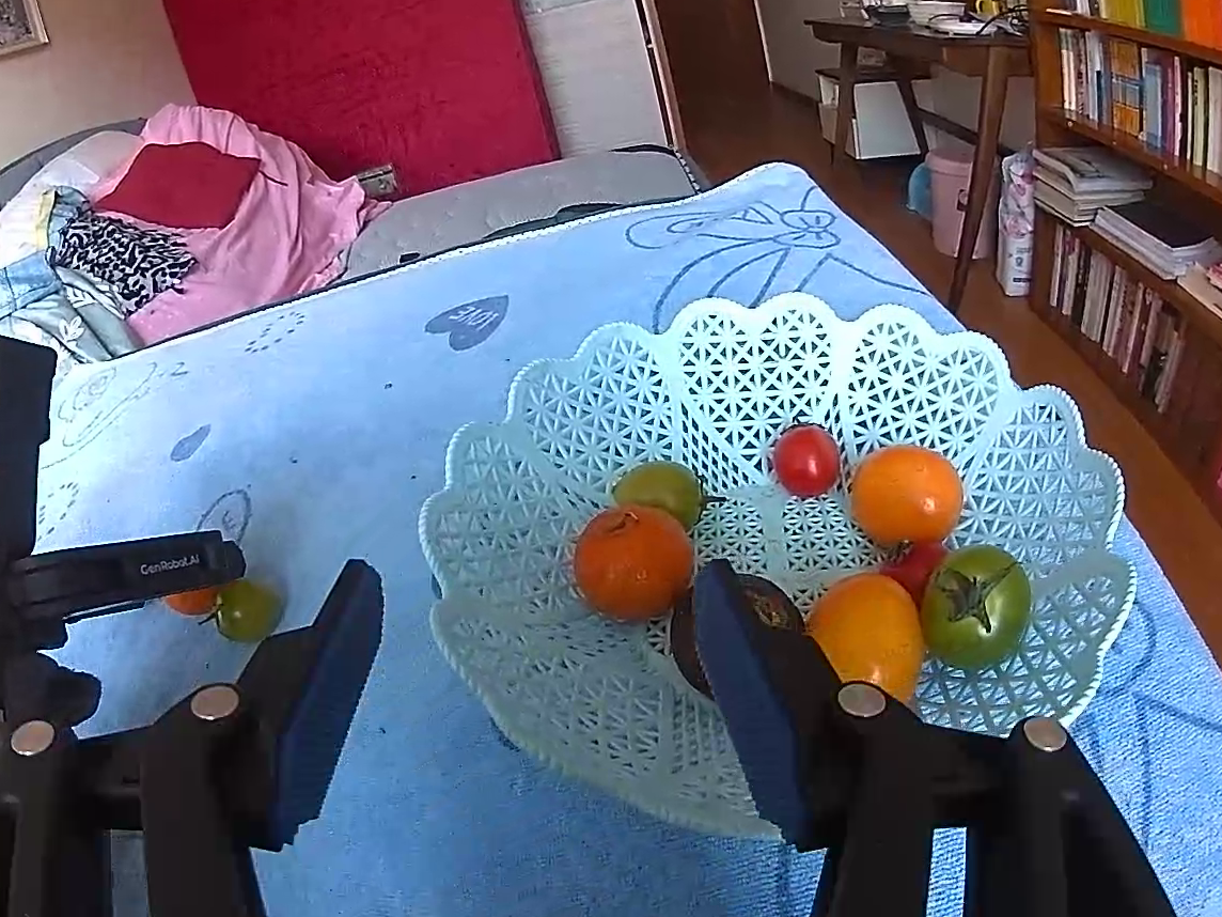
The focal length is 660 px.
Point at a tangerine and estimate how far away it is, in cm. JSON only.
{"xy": [631, 549], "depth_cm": 19.5}
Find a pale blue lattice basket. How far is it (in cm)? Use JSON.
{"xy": [590, 695], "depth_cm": 17.2}
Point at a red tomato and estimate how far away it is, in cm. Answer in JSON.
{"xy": [803, 457], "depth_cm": 23.2}
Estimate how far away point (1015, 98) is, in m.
1.41
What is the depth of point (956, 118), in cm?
198.8
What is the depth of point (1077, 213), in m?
1.10
